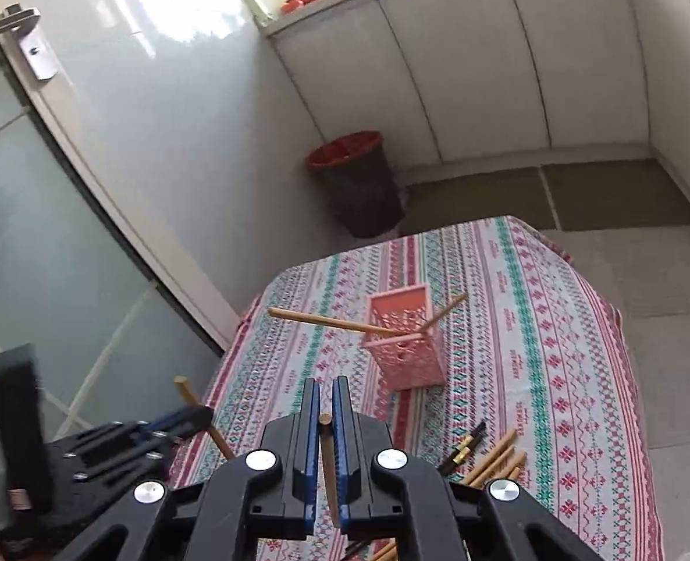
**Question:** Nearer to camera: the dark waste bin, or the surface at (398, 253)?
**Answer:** the surface at (398, 253)

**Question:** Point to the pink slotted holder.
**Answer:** (406, 343)

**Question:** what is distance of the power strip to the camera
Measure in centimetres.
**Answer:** The camera can't see the power strip from here.

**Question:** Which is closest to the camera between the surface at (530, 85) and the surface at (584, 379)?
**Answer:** the surface at (584, 379)

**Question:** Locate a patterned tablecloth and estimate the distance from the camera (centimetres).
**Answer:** (554, 361), 36.3cm

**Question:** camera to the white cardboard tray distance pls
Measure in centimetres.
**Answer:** I'd need a view that shows the white cardboard tray, and this one doesn't.

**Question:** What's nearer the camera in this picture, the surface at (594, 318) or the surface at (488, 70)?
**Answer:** the surface at (594, 318)

